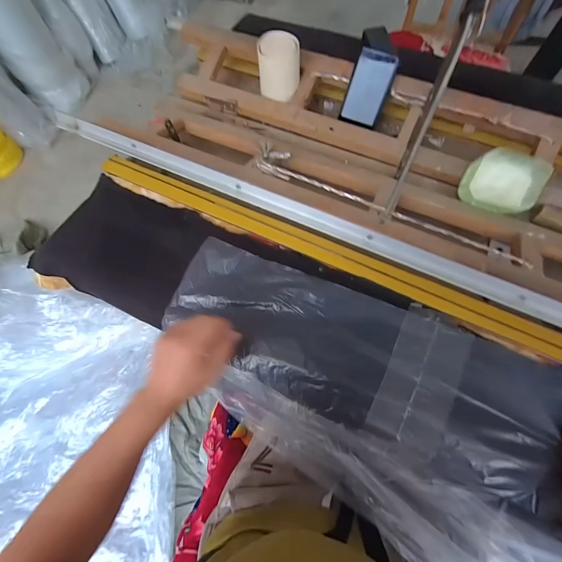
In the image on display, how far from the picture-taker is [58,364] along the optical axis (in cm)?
114.0

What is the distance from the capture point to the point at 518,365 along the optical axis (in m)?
0.419

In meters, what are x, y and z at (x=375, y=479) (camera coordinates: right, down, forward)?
(0.130, 0.273, 0.400)

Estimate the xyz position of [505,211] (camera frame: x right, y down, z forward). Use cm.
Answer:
(34.6, -10.7, 44.7)

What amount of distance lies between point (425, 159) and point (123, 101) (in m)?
2.160

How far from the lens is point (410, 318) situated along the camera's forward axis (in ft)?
1.449

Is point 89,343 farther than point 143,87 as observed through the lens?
No

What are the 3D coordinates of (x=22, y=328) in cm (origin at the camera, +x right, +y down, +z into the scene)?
(-95.7, 17.6, 107.5)

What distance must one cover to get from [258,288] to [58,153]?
1884 millimetres

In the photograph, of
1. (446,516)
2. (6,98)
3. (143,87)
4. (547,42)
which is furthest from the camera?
(143,87)

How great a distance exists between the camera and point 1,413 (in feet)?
3.616

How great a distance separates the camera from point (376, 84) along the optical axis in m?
0.521

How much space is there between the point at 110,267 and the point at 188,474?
2.820 feet

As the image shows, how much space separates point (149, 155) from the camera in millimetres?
504

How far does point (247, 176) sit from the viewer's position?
470 mm

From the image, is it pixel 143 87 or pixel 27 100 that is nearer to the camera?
pixel 27 100

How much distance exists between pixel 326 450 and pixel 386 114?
0.642 meters

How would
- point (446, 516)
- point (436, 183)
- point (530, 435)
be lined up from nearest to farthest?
1. point (530, 435)
2. point (446, 516)
3. point (436, 183)

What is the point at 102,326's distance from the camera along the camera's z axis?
44.66 inches

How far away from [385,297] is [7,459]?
57.04 inches

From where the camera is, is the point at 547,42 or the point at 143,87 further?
the point at 143,87

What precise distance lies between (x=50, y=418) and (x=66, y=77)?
1903 mm

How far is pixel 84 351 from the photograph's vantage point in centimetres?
114.5
